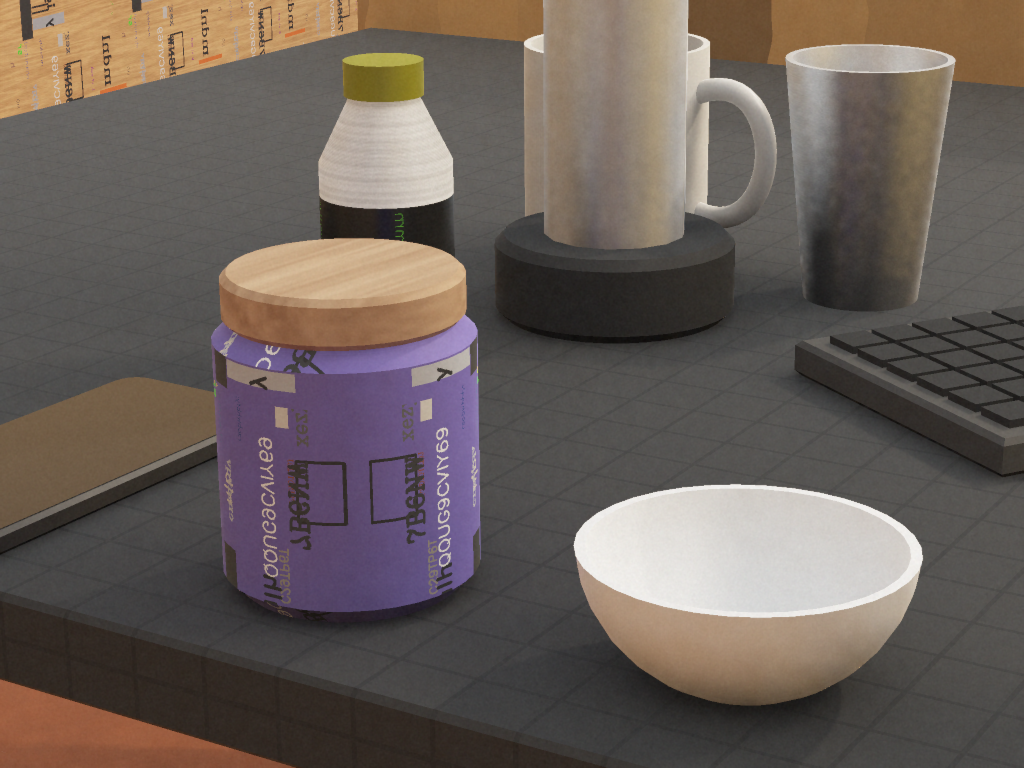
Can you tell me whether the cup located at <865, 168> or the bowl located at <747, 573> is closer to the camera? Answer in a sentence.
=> The bowl is the nearer one.
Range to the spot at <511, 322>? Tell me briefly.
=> Roughly 924mm from the viewpoint.
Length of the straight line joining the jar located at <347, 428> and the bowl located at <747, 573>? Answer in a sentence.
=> It's about 123mm.
